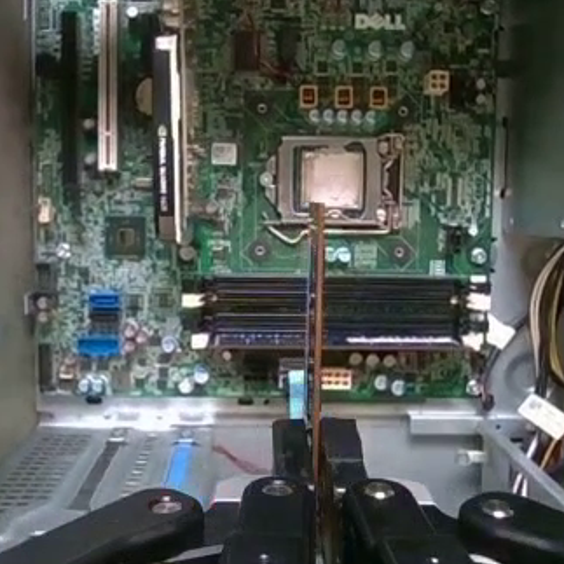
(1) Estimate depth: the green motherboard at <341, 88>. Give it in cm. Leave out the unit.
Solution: 35.8
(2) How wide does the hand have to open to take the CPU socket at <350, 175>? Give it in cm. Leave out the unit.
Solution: 4.6
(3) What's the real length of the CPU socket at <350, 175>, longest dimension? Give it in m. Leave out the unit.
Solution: 0.072
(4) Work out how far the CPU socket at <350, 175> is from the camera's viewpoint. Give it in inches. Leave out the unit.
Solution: 14.3
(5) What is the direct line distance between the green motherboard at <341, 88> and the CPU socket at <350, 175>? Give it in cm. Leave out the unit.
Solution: 4.5
